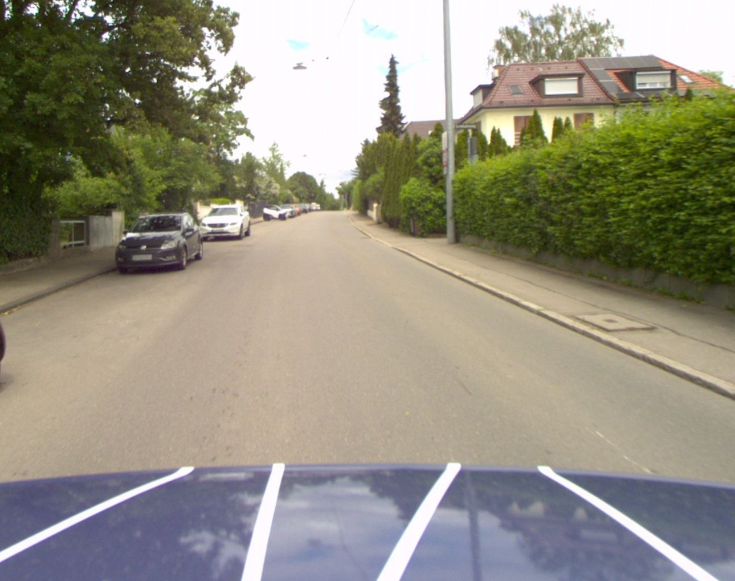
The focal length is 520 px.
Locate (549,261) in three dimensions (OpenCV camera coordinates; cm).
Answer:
(375, -70, 1203)

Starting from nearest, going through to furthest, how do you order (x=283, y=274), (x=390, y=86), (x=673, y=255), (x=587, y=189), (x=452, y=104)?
(x=673, y=255) < (x=587, y=189) < (x=283, y=274) < (x=452, y=104) < (x=390, y=86)

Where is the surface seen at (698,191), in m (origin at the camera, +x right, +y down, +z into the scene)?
(4.09, -1.31, 7.29)

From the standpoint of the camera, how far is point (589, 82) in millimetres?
37315

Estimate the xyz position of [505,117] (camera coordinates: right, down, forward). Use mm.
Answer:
(8875, -11534, 35145)

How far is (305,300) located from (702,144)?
6040 millimetres

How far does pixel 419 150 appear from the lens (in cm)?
2285

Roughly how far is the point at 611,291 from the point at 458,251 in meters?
7.26

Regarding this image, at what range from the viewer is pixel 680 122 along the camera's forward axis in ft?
25.6

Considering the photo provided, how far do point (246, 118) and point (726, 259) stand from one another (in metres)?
42.2

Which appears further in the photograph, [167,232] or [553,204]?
[167,232]

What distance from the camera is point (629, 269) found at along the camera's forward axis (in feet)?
29.9

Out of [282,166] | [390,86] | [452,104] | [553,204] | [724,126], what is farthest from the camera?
[282,166]

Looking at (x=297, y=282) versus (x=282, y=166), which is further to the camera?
(x=282, y=166)

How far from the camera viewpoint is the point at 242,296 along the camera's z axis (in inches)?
375

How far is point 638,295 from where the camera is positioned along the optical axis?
910 cm

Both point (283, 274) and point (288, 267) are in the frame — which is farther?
point (288, 267)

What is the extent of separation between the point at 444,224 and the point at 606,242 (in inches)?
521

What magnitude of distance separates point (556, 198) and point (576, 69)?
108 feet

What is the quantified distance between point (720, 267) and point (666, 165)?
4.70ft

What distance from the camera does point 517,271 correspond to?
12434 mm

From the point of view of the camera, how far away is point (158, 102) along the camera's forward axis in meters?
11.2

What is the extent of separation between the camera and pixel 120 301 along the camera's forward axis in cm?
898
